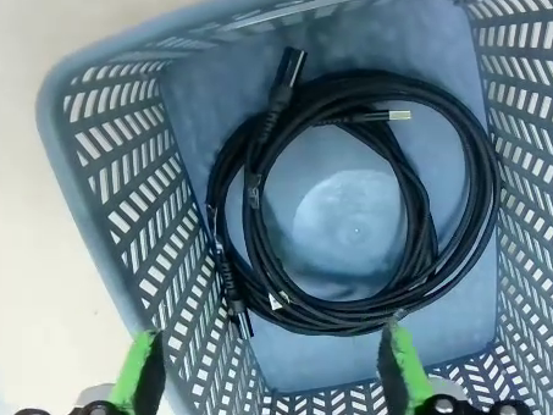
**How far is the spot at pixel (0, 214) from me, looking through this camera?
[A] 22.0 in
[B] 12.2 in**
B

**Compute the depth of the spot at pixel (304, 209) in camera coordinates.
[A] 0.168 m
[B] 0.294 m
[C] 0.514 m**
B

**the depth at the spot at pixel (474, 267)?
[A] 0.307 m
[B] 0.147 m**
A

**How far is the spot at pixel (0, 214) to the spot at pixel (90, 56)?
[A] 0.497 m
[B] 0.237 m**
B

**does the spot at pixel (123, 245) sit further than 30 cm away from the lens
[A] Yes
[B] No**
B

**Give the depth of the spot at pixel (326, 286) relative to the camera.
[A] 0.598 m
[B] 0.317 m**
B

